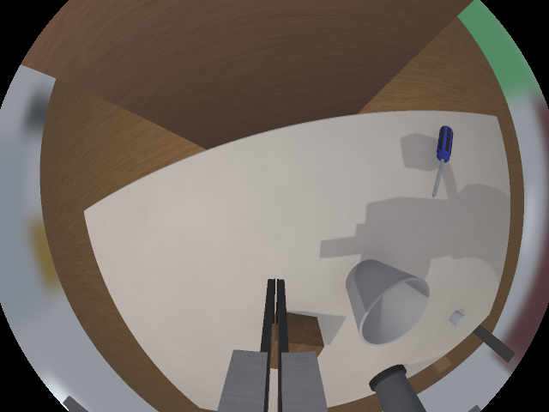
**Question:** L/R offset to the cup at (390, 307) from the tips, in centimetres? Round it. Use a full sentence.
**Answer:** The left/right displacement of the cup at (390, 307) relative to the tool tip is 14 centimetres to the right.

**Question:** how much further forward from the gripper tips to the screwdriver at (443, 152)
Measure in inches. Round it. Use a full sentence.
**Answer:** Depth-wise, along the approach, the screwdriver at (443, 152) lies in front of the fingers by 2 inches.

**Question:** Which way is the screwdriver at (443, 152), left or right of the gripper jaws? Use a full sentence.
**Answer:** Relative to the gripper, the screwdriver at (443, 152) is on the right.

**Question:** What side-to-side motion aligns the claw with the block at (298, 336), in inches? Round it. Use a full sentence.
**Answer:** Lining my fingers up with the block at (298, 336) takes a sideways move of 1 inch to the right.

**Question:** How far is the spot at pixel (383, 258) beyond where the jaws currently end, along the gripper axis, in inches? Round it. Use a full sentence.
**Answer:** The axial distance from the jaws to the spot at pixel (383, 258) is 3 inches.

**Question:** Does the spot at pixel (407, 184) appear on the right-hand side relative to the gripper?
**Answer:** Yes.

